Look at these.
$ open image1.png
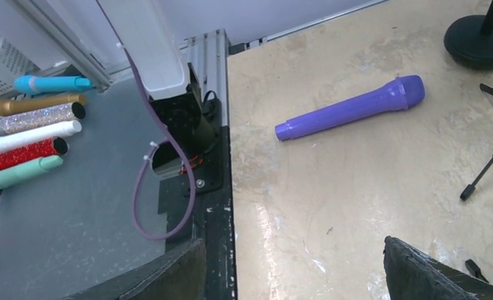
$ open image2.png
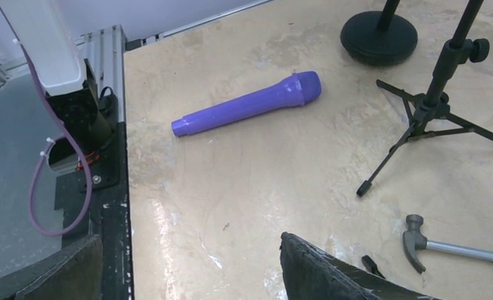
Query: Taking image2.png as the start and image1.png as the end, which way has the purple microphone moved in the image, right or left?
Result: Right.
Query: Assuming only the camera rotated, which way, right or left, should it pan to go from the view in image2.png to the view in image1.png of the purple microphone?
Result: Left.
